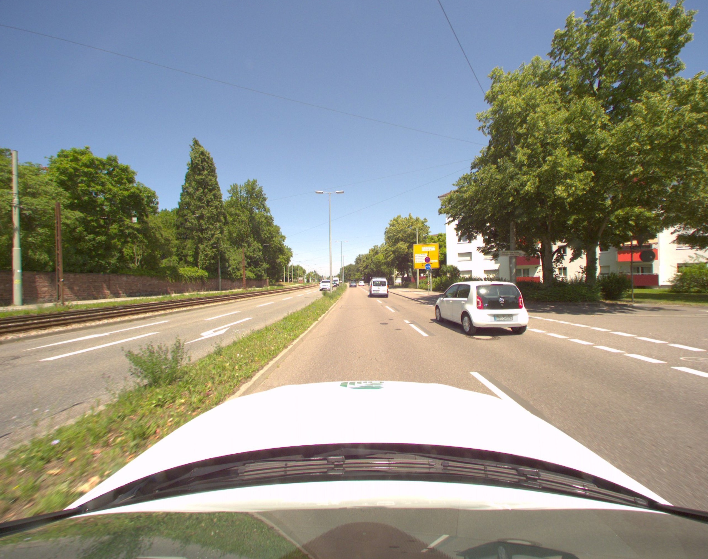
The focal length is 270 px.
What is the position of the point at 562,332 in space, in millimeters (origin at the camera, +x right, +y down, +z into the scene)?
(5683, 1440, 7265)

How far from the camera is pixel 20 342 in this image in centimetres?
773

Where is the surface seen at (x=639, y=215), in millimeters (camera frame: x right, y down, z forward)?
(18575, -4085, 17198)

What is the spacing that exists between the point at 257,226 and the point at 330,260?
49758 millimetres

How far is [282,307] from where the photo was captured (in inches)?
615

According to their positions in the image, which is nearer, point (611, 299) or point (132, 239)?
point (611, 299)

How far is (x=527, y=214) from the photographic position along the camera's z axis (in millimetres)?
12728

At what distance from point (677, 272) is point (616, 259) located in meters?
5.05

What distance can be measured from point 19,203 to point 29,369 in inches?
893

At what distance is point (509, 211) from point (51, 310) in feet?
88.1

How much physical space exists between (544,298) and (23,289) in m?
33.6

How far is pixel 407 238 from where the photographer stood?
55390mm

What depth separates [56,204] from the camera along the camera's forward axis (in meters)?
20.4

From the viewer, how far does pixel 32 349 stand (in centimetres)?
671

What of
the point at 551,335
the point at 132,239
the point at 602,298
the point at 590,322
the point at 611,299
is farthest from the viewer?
the point at 132,239

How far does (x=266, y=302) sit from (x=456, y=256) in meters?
30.5

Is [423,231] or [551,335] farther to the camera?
[423,231]

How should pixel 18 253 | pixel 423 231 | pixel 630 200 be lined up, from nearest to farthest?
pixel 630 200
pixel 18 253
pixel 423 231

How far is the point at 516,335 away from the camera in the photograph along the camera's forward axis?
6.93 meters

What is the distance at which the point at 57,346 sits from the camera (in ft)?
22.9

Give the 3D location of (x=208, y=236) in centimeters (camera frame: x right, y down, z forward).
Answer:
(-2188, -640, 4063)

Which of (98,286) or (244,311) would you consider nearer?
(244,311)

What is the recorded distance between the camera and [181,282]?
119ft
